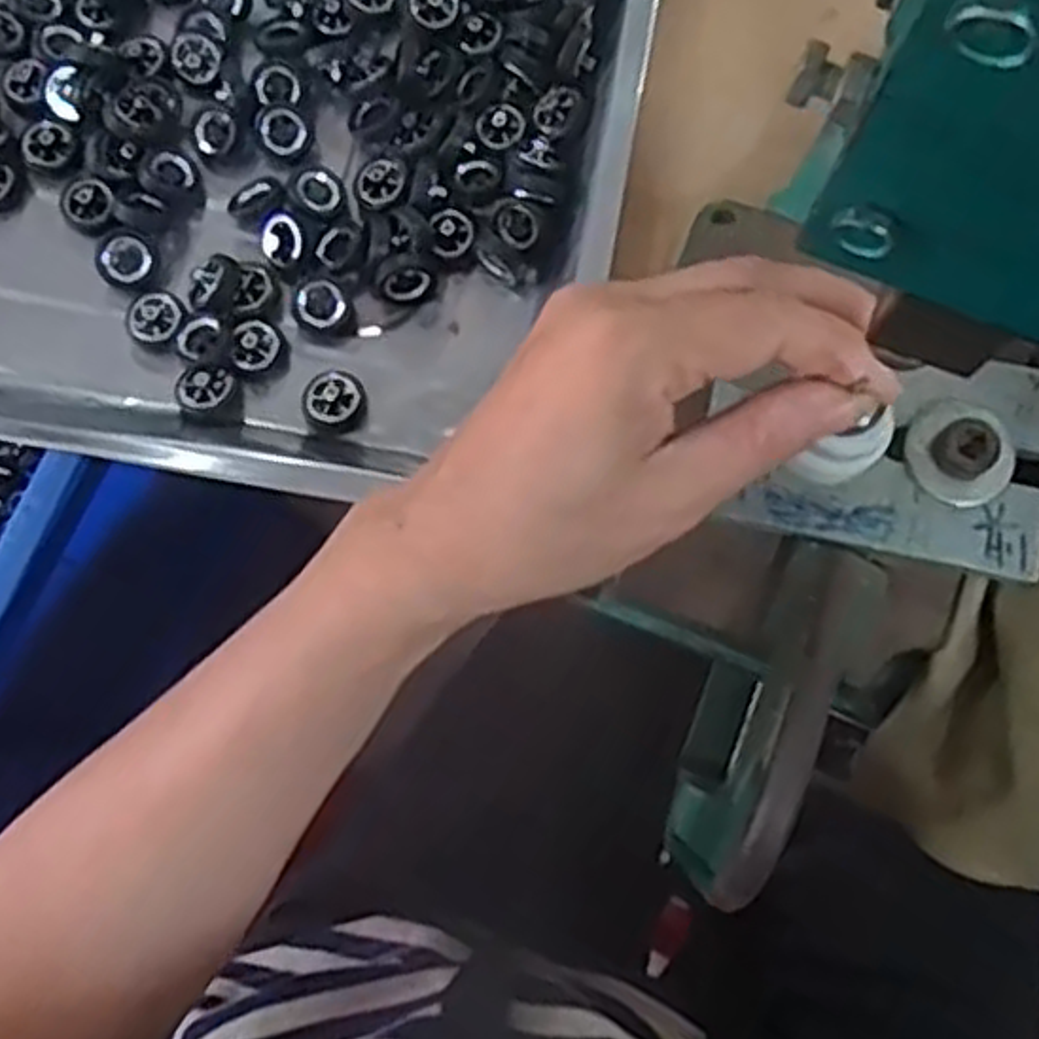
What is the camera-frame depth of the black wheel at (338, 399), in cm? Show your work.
Edge pixels: (301, 402), (367, 402)
True span across the line of sight ~ 2.1 cm
Span in the image = 367 - 301 = 66 px
Focal length ~ 1160 px
Distance from the camera = focal length * true span / span in the image = 1160 * 2.1 / 66 = 36.9 cm
